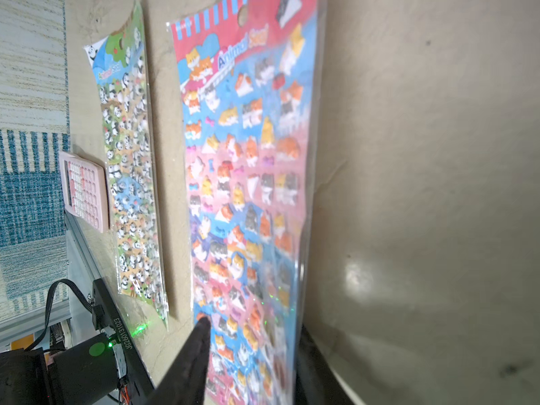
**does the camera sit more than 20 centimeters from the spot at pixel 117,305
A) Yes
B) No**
A)

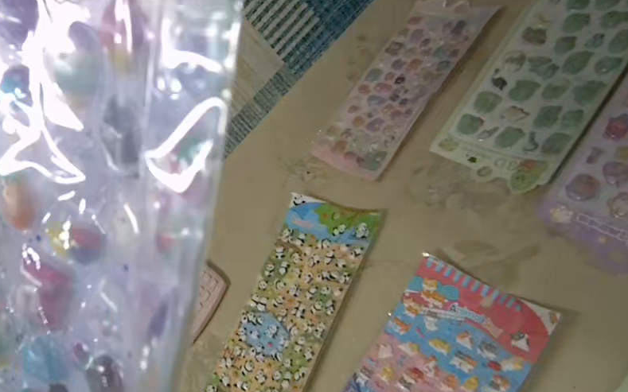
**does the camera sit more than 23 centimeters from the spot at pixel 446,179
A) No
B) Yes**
B)

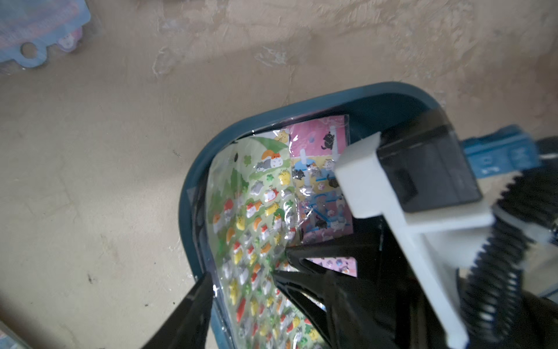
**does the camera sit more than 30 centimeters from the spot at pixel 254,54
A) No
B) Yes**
A)

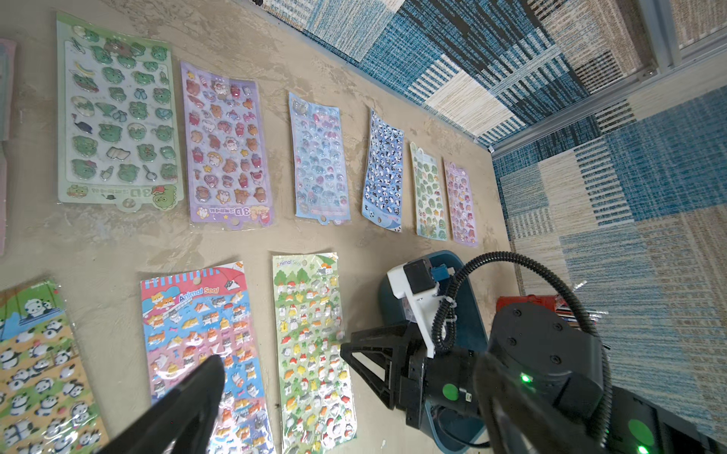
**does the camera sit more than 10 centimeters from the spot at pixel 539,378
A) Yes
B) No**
A)

